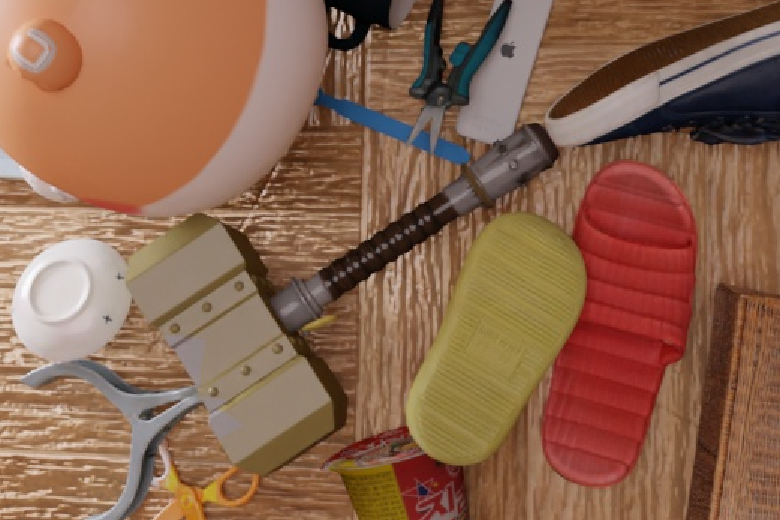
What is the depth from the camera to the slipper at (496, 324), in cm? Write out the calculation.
Opposite edges: (550, 220), (447, 464)
Physical size parallel to the image plane ≈ 19.3 cm
Size in the image = √((550 − 447)² + (464 − 220)²) = 265 px
Focal length ≈ 1370 px
Depth = focal length × physical size / size in the image = 1370 × 19.3 / 265 = 99.8 cm
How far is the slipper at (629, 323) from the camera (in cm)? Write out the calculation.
Opposite edges: (647, 164), (596, 486)
Physical size parallel to the image plane ≈ 24.3 cm
Size in the image = √((647 − 596)² + (486 − 164)²) = 326 px
Depth = focal length × physical size / size in the image = 1370 × 24.3 / 326 = 102.1 cm
